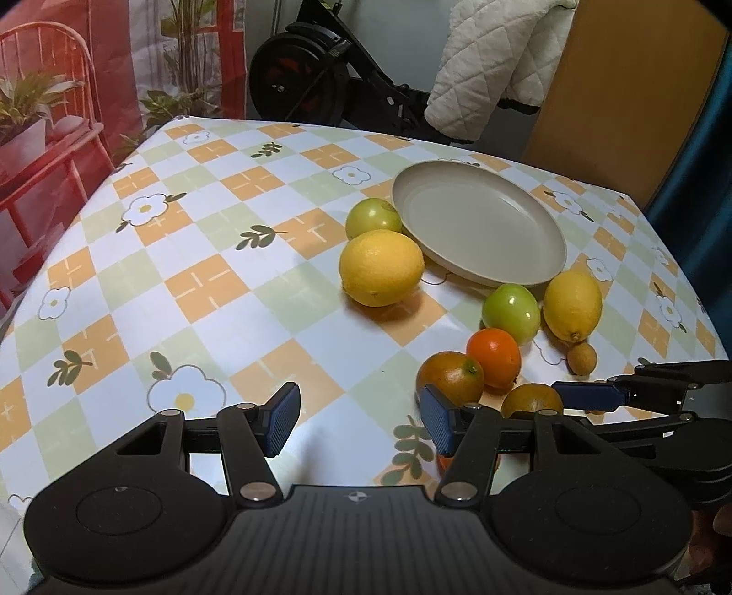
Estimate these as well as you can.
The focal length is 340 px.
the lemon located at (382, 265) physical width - 6 cm.
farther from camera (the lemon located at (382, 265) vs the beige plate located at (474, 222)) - The beige plate.
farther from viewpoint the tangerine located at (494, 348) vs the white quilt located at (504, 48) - The white quilt.
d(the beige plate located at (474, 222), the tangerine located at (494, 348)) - 18 cm.
